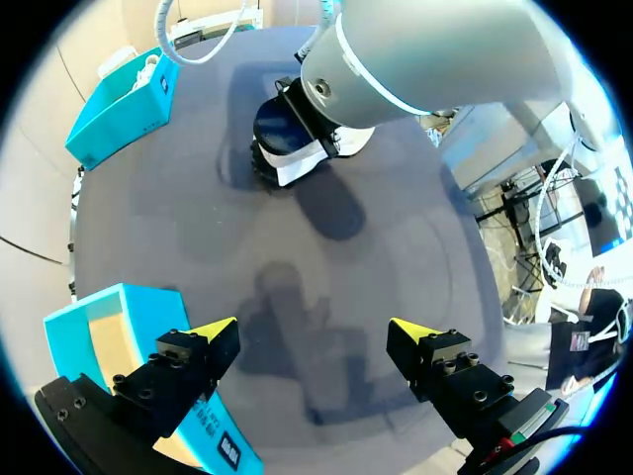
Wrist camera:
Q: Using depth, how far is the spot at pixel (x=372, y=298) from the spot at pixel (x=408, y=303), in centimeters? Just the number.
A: 7.3
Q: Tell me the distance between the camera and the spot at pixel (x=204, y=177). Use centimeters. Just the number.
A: 33.7
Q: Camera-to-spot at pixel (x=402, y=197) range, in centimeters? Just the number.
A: 38.3
